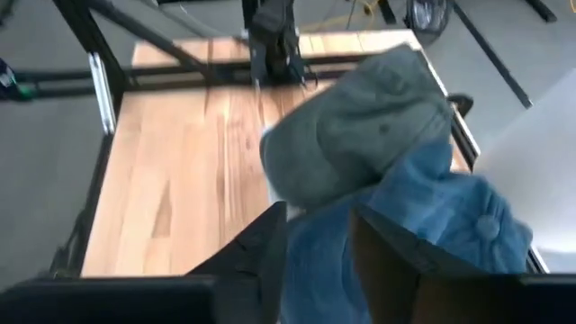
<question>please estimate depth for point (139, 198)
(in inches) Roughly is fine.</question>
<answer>21 inches.</answer>
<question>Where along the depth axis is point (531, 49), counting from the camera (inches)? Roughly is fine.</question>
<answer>85 inches.</answer>
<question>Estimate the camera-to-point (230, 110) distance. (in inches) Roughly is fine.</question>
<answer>26 inches.</answer>
